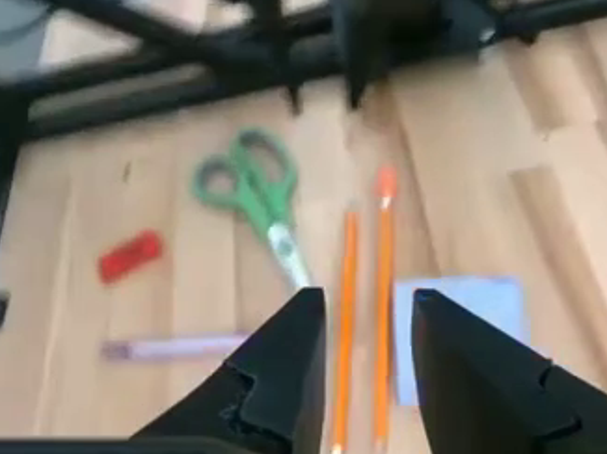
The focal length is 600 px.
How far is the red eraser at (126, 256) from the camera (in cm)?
45.0
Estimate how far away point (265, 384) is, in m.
0.07
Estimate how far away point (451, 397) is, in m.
0.08
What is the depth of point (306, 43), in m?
0.52
